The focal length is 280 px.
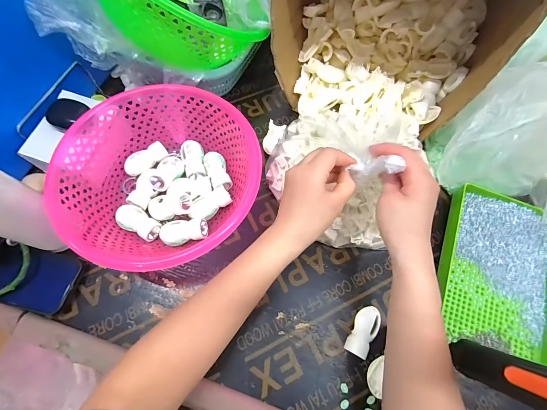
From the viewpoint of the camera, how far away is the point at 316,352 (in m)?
0.360

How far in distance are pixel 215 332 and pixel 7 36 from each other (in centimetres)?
43.4

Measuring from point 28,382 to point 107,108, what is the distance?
0.680 meters

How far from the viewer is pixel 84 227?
1.134ft

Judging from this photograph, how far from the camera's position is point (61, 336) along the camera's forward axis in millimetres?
349

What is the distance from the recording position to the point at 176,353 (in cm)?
27.2

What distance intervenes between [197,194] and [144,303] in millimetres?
165

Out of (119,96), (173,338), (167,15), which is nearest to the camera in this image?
(173,338)

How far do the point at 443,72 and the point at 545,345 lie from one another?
0.397m

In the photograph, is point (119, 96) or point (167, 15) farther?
point (119, 96)

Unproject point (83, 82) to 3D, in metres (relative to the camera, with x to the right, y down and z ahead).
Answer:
(-0.313, -0.202, 0.457)

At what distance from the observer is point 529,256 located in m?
0.393

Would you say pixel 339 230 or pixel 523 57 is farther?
pixel 523 57

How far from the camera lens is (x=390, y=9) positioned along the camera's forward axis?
432 millimetres

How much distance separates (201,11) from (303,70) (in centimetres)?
19.1

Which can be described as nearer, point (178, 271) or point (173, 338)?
point (173, 338)

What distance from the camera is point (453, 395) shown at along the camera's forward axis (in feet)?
0.841

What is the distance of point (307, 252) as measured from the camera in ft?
1.344

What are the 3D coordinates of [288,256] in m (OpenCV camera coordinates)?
(0.016, 0.056, 0.301)

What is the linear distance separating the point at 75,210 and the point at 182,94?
0.211 m

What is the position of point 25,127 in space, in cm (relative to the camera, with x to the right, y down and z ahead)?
(-35.1, -10.9, 39.2)

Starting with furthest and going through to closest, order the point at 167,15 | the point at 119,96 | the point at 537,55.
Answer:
the point at 537,55 > the point at 119,96 > the point at 167,15

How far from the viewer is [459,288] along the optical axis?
1.254 feet
